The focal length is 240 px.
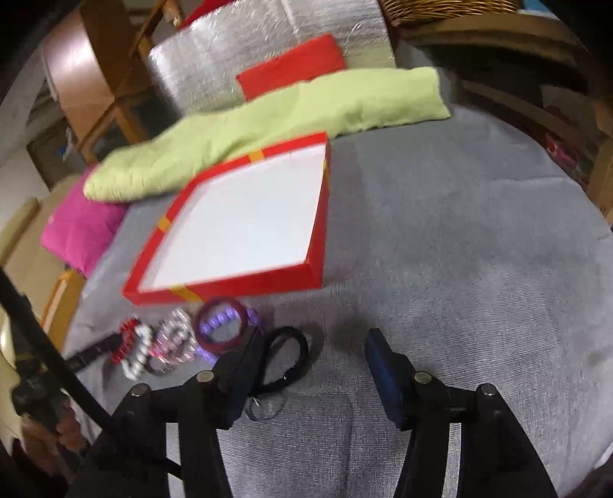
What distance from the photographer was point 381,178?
25.1 cm

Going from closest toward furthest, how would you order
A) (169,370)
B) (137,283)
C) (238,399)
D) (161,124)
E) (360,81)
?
(238,399)
(169,370)
(137,283)
(360,81)
(161,124)

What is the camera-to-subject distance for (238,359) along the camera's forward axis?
86 millimetres

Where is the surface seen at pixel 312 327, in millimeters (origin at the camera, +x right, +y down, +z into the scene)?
(2, 40, 160)

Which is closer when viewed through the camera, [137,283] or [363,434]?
[363,434]

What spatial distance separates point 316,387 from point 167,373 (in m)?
0.141

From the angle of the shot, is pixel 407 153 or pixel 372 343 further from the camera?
pixel 407 153

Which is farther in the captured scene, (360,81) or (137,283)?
(360,81)

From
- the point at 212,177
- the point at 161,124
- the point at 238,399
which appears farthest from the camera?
the point at 161,124

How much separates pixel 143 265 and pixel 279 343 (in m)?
0.257

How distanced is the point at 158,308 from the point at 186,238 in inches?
4.40

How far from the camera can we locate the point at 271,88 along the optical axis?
0.685 meters

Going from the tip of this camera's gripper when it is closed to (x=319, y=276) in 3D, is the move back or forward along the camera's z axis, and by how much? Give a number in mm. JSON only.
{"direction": "forward", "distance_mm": 47}

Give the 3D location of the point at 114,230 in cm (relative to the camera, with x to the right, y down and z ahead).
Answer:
(-55.0, -10.9, 48.6)

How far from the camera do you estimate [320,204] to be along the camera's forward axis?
21.1 centimetres

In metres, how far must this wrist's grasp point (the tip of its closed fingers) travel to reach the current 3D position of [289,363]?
0.036

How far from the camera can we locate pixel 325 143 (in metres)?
0.315

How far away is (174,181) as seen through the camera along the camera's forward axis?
412 mm

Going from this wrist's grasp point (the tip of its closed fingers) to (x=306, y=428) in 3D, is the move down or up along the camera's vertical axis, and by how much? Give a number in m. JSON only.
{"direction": "down", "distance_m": 0.059}

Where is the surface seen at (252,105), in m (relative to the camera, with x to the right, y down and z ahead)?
(-0.122, -0.346, 0.397)

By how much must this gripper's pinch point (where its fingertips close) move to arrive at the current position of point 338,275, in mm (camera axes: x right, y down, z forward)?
(20, -32, 52)

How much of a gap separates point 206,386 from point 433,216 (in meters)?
0.212

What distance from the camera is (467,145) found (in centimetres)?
25.3

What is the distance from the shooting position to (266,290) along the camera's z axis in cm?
18.5

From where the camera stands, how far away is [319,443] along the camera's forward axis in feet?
0.364

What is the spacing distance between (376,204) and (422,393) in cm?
19.3

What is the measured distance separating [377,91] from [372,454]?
0.460 metres
